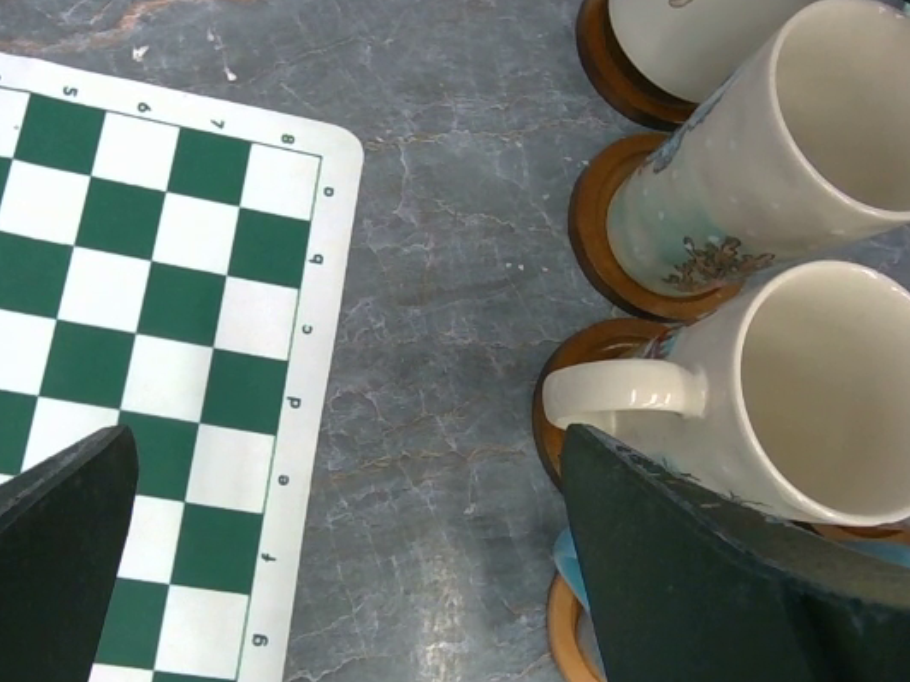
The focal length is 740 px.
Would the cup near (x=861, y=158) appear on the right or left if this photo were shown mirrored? left
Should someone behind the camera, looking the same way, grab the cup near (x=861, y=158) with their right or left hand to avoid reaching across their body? right
